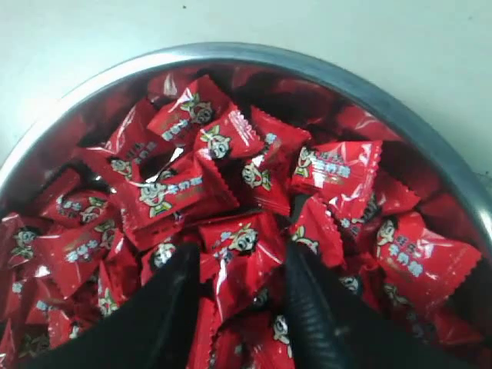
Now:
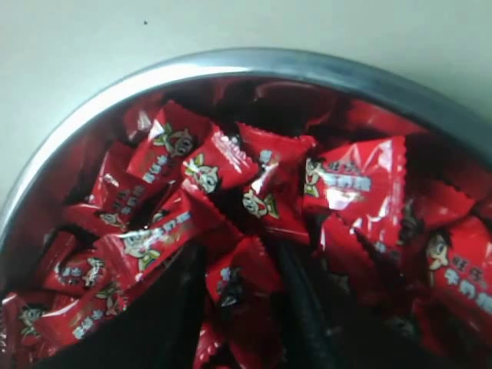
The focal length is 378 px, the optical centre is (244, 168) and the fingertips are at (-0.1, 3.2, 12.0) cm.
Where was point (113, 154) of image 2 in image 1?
[138, 110]
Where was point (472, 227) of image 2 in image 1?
[414, 218]
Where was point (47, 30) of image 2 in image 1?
out of view
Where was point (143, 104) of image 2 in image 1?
[173, 74]
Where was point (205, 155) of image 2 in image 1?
[221, 127]
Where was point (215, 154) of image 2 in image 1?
[230, 127]
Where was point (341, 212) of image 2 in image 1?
[323, 190]
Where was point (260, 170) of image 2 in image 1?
[263, 148]
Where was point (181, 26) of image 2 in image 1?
[213, 19]
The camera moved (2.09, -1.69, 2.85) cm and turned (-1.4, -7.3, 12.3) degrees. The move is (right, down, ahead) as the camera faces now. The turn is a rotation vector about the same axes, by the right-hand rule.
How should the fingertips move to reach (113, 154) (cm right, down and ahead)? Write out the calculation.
In image 1: (138, 110)
Lens distortion: small
Without the rotation = (138, 110) rotated by (1.4, 7.3, -12.3) degrees = (177, 121)
Shift in x = 177 - 113 = 64 px
Pixels from centre = 177 - 244 = -67 px
Depth = (focal length × move right - pixels from centre × move ahead) / shift = (378 × 2.09 - (-67) × 2.85) / 64 = (790.02 - (-190.95)) / 64 = 980.97 / 64 = 15.3 cm
Right of the camera = (x - centre x) × depth / focal length = (113 - 244) × 15.3 / 378 = -5.3 cm
Down from the camera = (y - centre y) × depth / focal length = (154 - 168) × 15.3 / 378 = -0.6 cm
From the fingertips = (right, down, depth) - fingertips = (-5.3, -0.6, 15.3) - (-0.1, 3.2, 12.0) = (-5.2, -3.8, 3.3) cm
Would the fingertips close on that exact spot? no
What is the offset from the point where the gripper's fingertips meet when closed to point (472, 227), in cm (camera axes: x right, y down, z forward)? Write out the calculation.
In image 1: (414, 218)
Lens distortion: small
Without the rotation = (414, 218) rotated by (1.4, 7.3, -12.3) degrees = (482, 167)
Shift in y = 167 - 227 = -60 px
Pixels from centre = 167 - 168 = -1 px
Depth = (focal length × move down - pixels from centre × move ahead) / shift = (378 × (-1.69) - (-1) × 2.85) / (-60) = (-638.82 - (-2.85)) / (-60) = -635.97 / (-60) = 10.6 cm
Right of the camera = (x - centre x) × depth / focal length = (472 - 244) × 10.6 / 378 = 6.4 cm
Down from the camera = (y - centre y) × depth / focal length = (227 - 168) × 10.6 / 378 = 1.7 cm
From the fingertips = (right, down, depth) - fingertips = (6.4, 1.7, 10.6) - (-0.1, 3.2, 12.0) = (6.5, -1.5, -1.4) cm
Would the fingertips close on that exact spot? no
